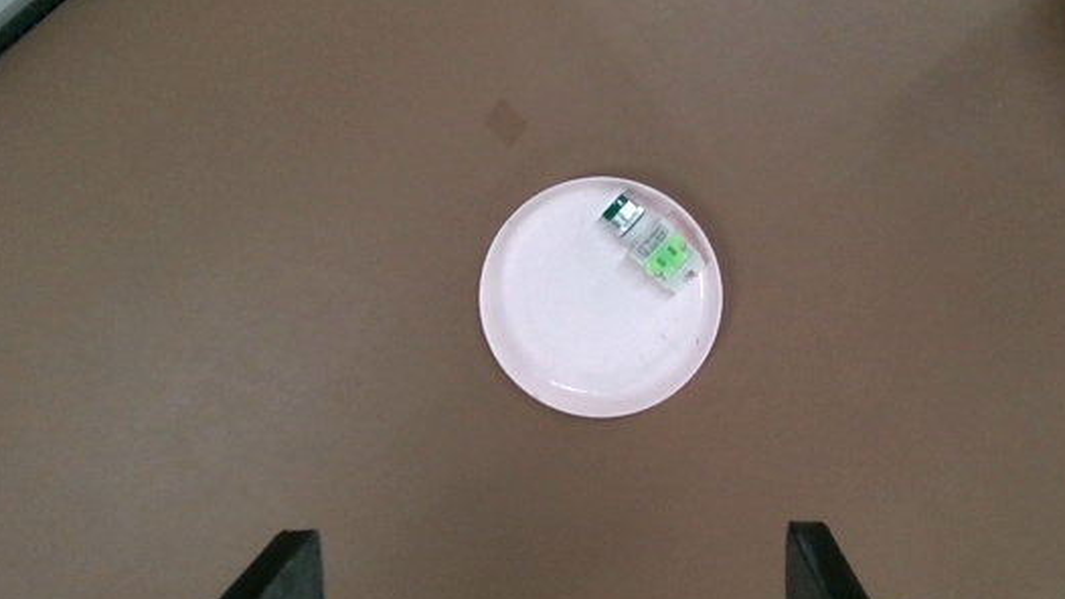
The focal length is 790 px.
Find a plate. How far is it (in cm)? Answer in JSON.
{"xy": [584, 328], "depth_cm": 61.2}
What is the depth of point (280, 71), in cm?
59.6
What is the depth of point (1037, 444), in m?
0.620
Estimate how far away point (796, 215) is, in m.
0.605
